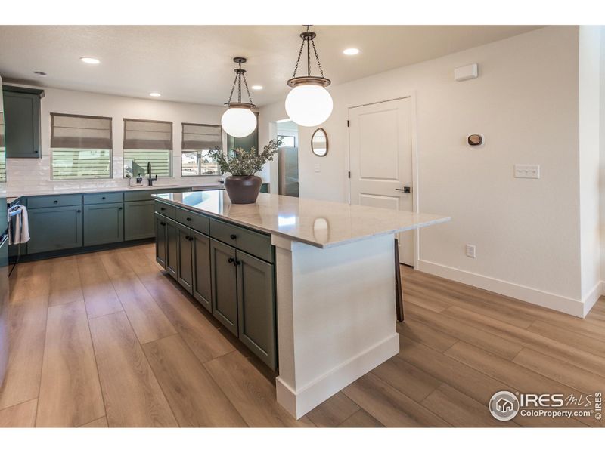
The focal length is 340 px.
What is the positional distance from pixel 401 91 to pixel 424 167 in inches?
36.1

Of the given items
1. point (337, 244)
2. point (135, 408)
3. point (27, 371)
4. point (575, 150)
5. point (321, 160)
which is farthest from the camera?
point (321, 160)

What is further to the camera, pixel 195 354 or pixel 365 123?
pixel 365 123

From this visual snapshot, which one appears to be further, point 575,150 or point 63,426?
point 575,150

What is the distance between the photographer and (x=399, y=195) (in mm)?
3990

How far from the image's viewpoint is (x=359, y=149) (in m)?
4.36

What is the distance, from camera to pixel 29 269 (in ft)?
13.4

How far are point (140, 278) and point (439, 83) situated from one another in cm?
378

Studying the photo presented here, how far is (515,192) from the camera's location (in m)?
3.01

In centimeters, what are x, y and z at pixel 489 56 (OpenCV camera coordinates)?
(170, -155, 308)

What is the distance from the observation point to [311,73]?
4027mm

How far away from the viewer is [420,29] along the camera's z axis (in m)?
2.79

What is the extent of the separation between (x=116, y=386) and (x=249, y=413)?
790 mm

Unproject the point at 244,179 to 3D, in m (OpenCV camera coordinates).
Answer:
(-0.48, -0.39, 2.83)

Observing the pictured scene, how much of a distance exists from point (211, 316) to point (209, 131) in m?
4.48

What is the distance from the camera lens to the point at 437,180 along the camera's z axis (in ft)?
11.8

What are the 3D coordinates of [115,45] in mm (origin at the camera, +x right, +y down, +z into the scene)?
(-1738, -1682, 3156)

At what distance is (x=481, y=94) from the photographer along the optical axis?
3.16 meters

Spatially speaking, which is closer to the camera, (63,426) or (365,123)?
(63,426)

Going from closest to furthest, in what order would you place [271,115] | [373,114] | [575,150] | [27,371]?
1. [27,371]
2. [575,150]
3. [373,114]
4. [271,115]

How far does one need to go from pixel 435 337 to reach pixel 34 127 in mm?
5280

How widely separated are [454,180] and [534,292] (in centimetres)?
125

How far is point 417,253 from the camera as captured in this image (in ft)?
12.8
